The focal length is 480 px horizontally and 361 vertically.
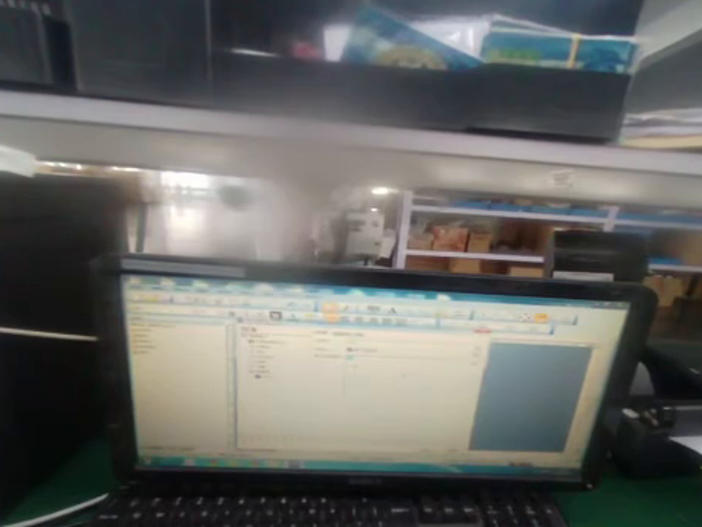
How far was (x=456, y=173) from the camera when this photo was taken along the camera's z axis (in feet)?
1.211

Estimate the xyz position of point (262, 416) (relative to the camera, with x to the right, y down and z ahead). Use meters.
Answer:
(-0.077, 0.179, 0.414)

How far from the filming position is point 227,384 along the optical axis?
0.410m

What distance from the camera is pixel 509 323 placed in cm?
38.8

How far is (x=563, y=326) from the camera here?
38.6 cm

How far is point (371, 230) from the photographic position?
1087 mm

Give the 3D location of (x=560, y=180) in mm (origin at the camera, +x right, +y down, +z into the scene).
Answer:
(157, -80, 359)

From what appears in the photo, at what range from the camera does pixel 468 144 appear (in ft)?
1.137

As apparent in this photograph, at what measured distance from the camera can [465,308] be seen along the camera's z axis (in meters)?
0.389

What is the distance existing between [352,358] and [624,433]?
15.05 inches

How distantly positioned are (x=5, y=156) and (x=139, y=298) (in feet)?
0.481

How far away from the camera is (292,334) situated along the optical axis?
39.8cm

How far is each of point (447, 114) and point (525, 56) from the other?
2.36 inches

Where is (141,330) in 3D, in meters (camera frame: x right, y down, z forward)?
(-0.167, 0.074, 0.402)

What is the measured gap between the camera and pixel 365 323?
0.395 meters

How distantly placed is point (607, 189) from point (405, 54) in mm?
193
